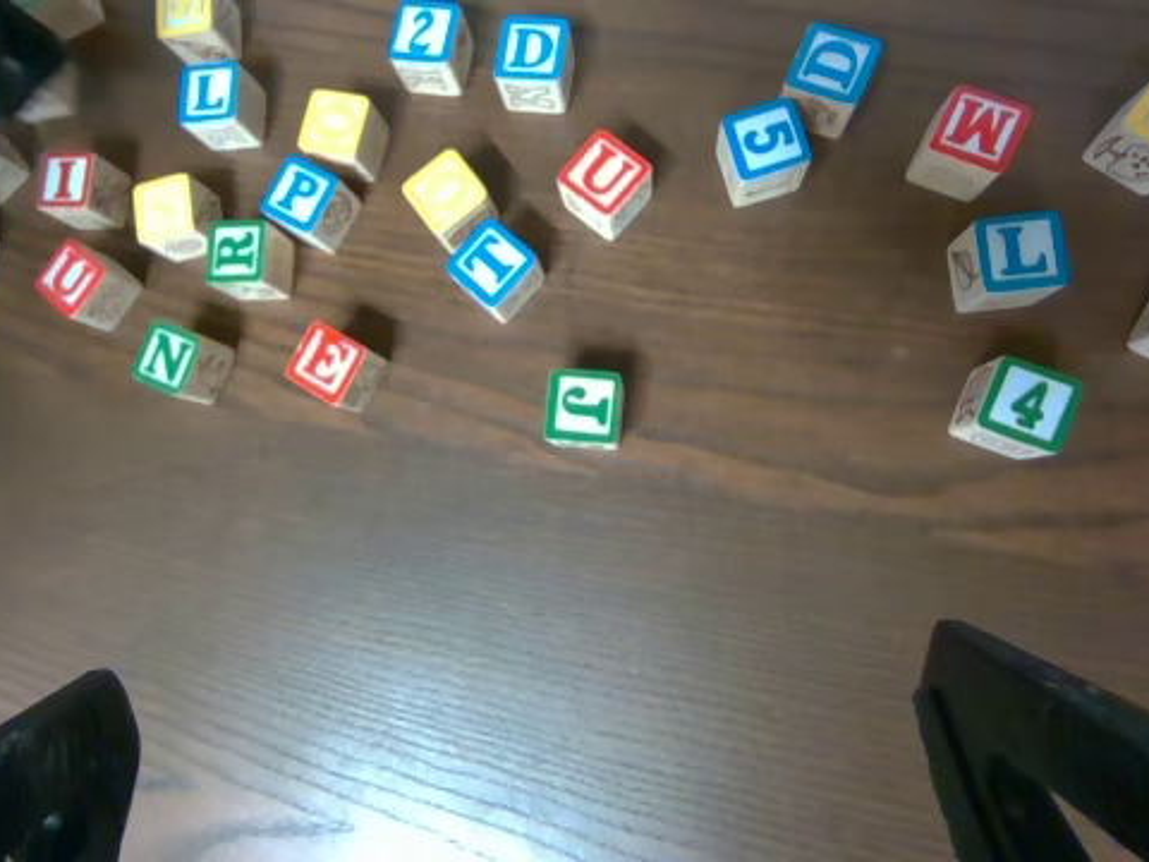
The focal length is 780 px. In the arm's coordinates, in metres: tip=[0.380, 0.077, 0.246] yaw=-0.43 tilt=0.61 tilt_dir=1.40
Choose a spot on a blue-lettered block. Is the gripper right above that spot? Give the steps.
Blue-lettered block: at (1011, 259)
Where the gripper would land: (605, 599)
Offset right in the picture: about 0.160 m
Offset up in the picture: about 0.132 m
Picture right, in the arm's axes = (cos(yaw), sin(yaw)) = (cos(-0.43), sin(-0.43)) = (0.909, -0.417)
Picture up, in the arm's axes = (-sin(yaw), cos(yaw)) = (0.417, 0.909)
Move = offset right * picture right + offset up * picture up = 0.160 * (0.909, -0.417) + 0.132 * (0.417, 0.909) = (0.200, 0.053) m
Target = tip + move = (0.380, 0.077) + (0.200, 0.053) = (0.580, 0.130) m
Distance to move = sqrt(0.200^2 + 0.053^2) = 0.207 m
Lined up (within 0.02 m)? 0.207 >= 0.02, so no
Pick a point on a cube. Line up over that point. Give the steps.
Cube: at (973, 140)
Where the gripper would land: (605, 599)
Offset right in the picture: about 0.150 m
Offset up in the picture: about 0.181 m
Picture right, in the arm's axes = (cos(yaw), sin(yaw)) = (cos(-0.43), sin(-0.43)) = (0.909, -0.417)
Picture up, in the arm's axes = (-sin(yaw), cos(yaw)) = (0.417, 0.909)
Move = offset right * picture right + offset up * picture up = 0.150 * (0.909, -0.417) + 0.181 * (0.417, 0.909) = (0.212, 0.102) m
Target = tip + move = (0.380, 0.077) + (0.212, 0.102) = (0.592, 0.179) m
Distance to move = sqrt(0.212^2 + 0.102^2) = 0.235 m
Lined up already (within 0.02 m)? 0.235 >= 0.02, so no
